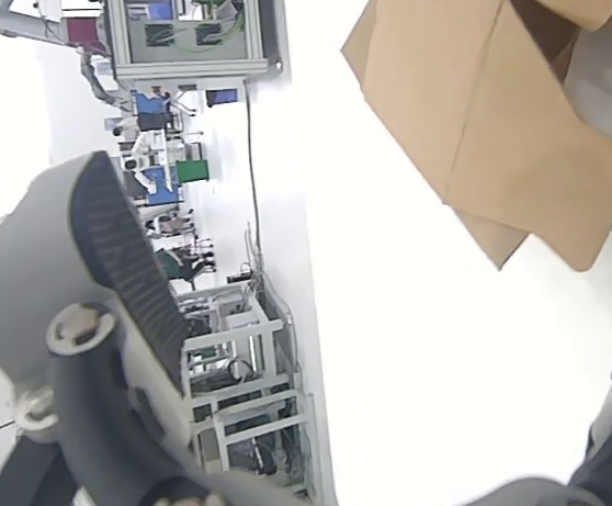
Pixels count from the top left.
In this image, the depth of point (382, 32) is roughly 0.200 m.
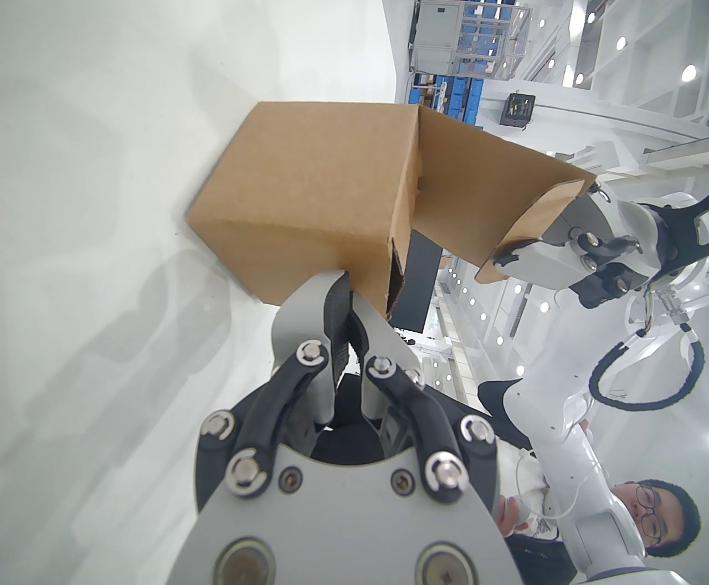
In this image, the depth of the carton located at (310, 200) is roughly 0.104 m.
